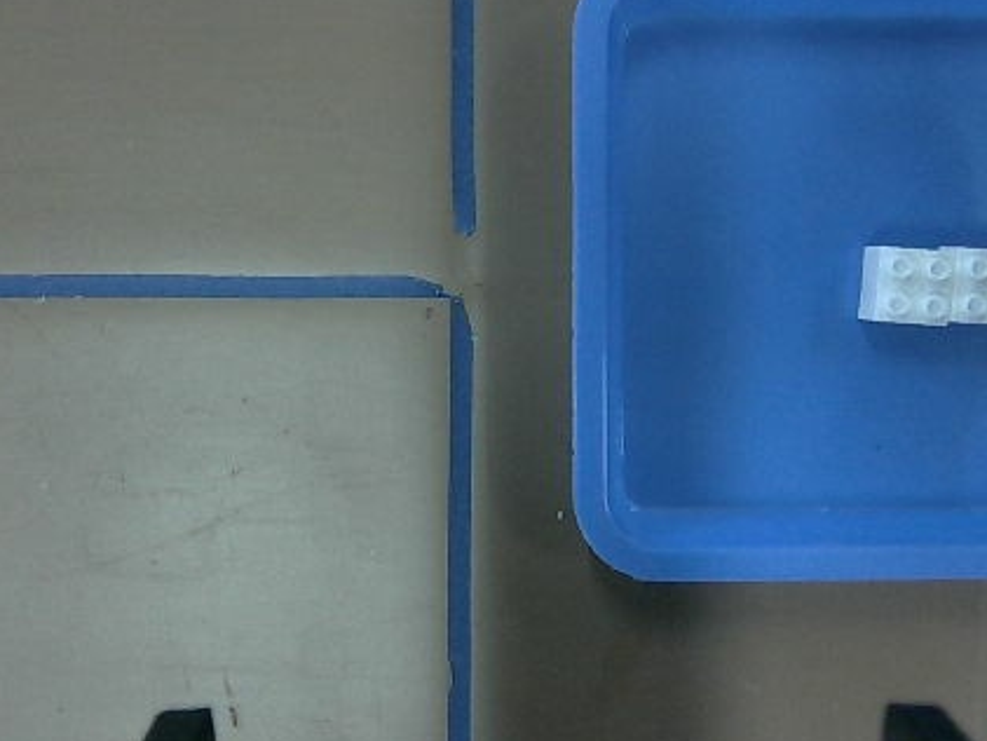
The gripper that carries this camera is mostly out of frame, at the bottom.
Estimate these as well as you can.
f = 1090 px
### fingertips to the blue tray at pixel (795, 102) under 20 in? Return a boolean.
True

